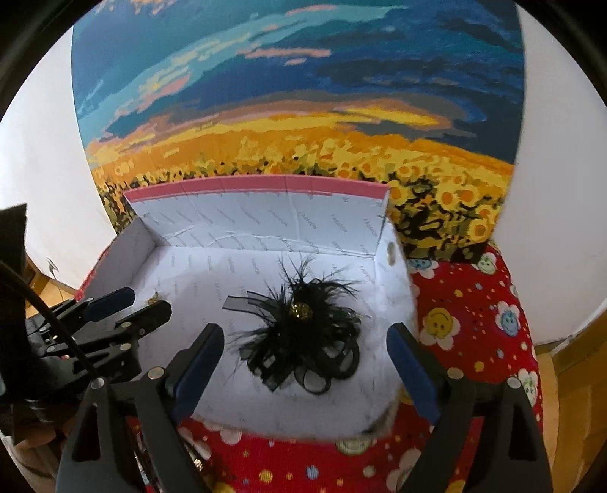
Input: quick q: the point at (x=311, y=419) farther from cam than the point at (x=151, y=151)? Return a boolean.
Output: False
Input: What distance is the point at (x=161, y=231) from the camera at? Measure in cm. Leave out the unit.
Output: 24.1
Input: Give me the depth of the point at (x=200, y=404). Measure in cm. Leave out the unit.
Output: 13.8
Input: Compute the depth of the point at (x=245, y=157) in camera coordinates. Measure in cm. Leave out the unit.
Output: 18.0
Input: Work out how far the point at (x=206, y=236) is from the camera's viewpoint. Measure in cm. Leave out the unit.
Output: 23.6
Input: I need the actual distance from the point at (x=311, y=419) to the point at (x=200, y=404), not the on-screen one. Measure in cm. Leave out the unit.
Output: 8.3
